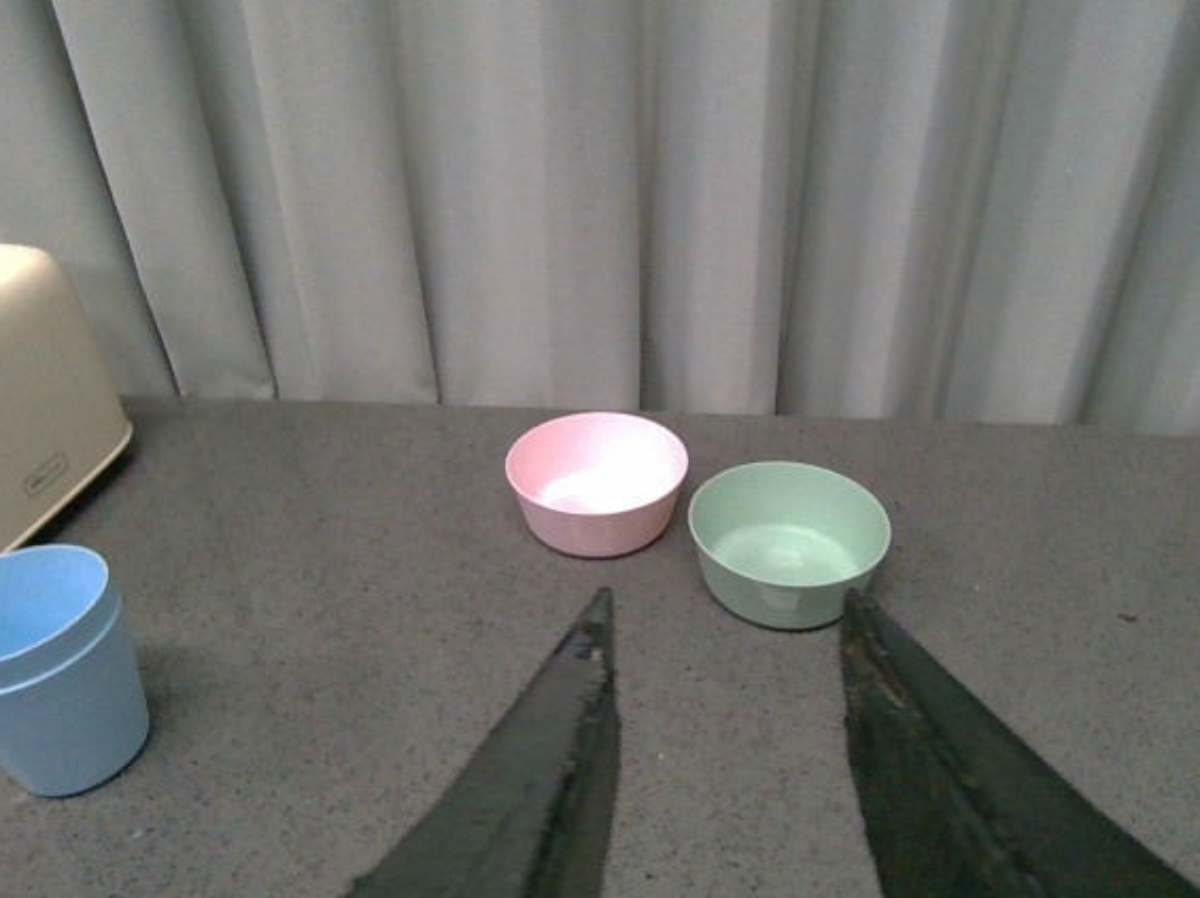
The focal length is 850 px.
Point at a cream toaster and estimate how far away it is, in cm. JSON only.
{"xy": [41, 415], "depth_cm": 54.4}
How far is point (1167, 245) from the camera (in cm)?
64.9
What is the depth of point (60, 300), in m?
0.56
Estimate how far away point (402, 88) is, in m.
0.61
